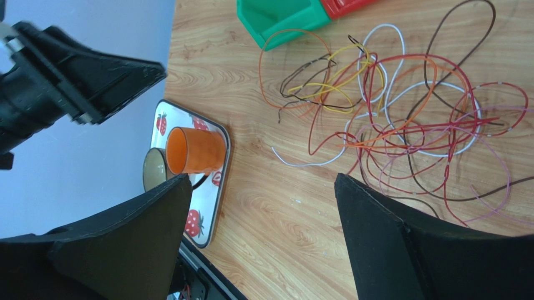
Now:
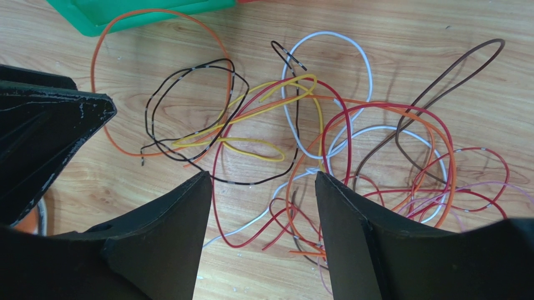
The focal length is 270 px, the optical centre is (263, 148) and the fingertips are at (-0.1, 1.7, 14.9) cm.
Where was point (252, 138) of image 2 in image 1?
[340, 100]
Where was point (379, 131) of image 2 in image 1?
[423, 86]
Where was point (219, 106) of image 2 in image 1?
[322, 82]
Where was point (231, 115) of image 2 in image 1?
[327, 86]
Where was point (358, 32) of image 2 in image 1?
[409, 23]
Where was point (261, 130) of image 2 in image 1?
[345, 94]
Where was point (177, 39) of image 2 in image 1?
[306, 48]
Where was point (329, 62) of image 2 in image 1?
[389, 45]
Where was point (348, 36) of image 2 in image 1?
[396, 26]
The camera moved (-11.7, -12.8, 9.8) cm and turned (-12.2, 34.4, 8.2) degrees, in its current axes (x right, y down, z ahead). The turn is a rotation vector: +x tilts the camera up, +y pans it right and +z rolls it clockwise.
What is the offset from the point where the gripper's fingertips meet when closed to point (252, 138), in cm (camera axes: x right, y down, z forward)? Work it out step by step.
Same point in image 1: (340, 100)
Lens distortion: small
Corrected for the turn = (340, 100) rotated by (12.2, -34.4, -8.2) degrees = (159, 35)
Shift in y = 35 - 138 = -103 px
Pixels from centre = 35 - 148 = -113 px
Depth = (focal length · move down - pixels from centre · move ahead) / shift = (270 · (-12.8) - (-113) · 9.8) / (-103) = (-3456 - (-1107.4)) / (-103) = -2348.6 / (-103) = 22.8 cm
Right of the camera = (x - centre x) · depth / focal length = (252 - 263) · 22.8 / 270 = -0.9 cm
Down from the camera = (y - centre y) · depth / focal length = (138 - 148) · 22.8 / 270 = -0.8 cm
From the fingertips = (right, down, depth) - fingertips = (-0.9, -0.8, 22.8) - (-0.1, 1.7, 14.9) = (-0.8, -2.5, 7.9) cm
Would closing now pinch that exact spot? no
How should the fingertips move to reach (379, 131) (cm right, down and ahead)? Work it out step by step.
Same point in image 1: (423, 86)
Lens distortion: small
Corrected for the turn = (423, 86) rotated by (12.2, -34.4, -8.2) degrees = (236, 23)
Shift in x = 236 - 379 = -143 px
Pixels from centre = 236 - 263 = -27 px
Depth = (focal length · move right - pixels from centre · move ahead) / shift = (270 · (-11.7) - (-27) · 9.8) / (-143) = (-3159 - (-264.6)) / (-143) = -2894.4 / (-143) = 20.2 cm
Right of the camera = (x - centre x) · depth / focal length = (379 - 263) · 20.2 / 270 = 8.7 cm
Down from the camera = (y - centre y) · depth / focal length = (131 - 148) · 20.2 / 270 = -1.3 cm
From the fingertips = (right, down, depth) - fingertips = (8.7, -1.3, 20.2) - (-0.1, 1.7, 14.9) = (8.8, -3.0, 5.3) cm
Would closing now pinch that exact spot? no
